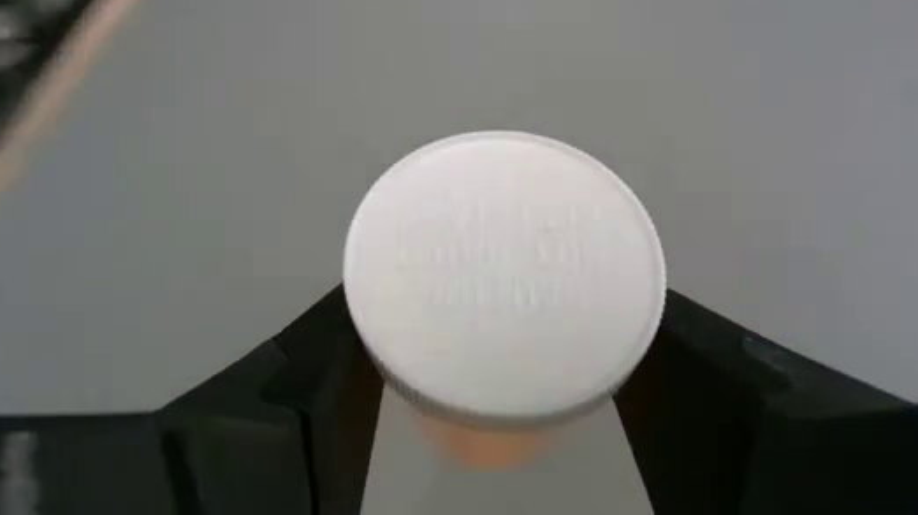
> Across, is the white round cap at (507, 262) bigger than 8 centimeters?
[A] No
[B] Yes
A
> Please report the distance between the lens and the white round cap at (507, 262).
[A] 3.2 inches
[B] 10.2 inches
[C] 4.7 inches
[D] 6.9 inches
A
